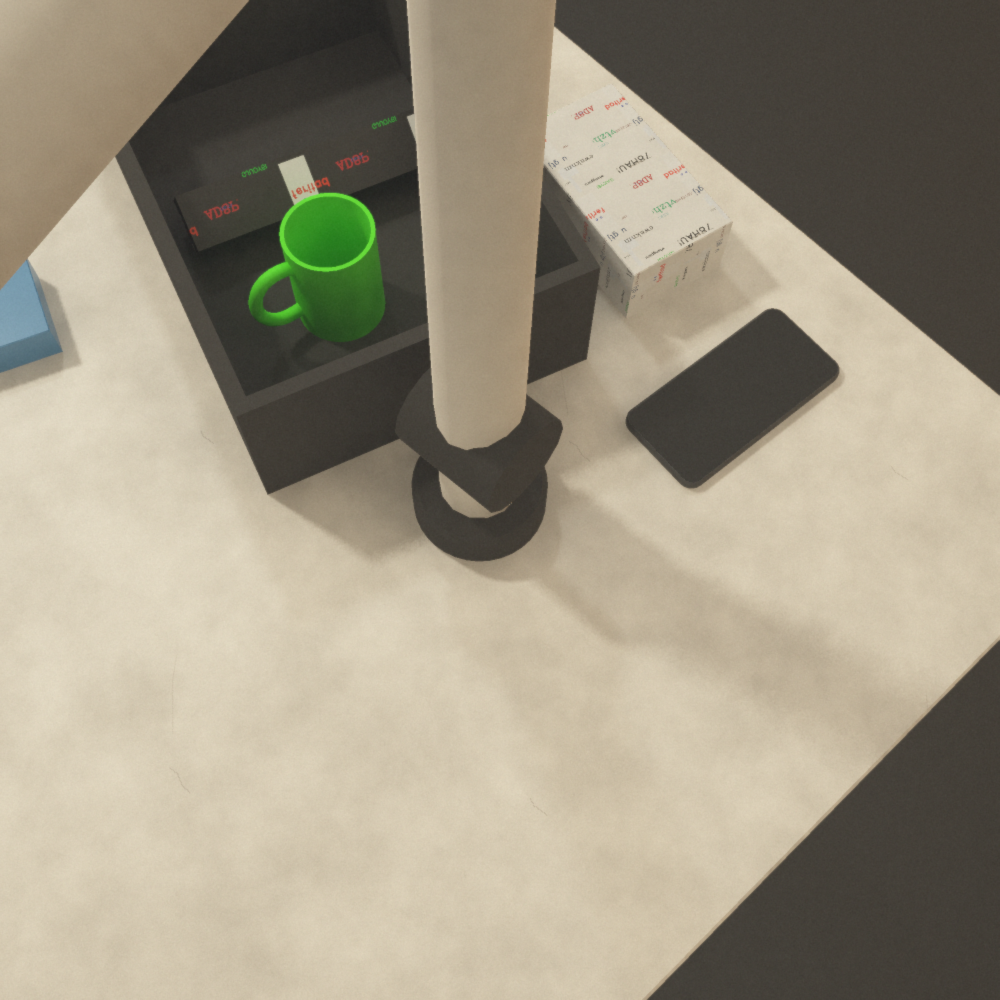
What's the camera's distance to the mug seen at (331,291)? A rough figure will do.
86 centimetres
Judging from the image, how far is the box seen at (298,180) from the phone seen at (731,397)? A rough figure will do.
37 centimetres
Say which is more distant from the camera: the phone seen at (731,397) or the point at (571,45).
the point at (571,45)
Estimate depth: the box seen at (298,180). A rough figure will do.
93 centimetres
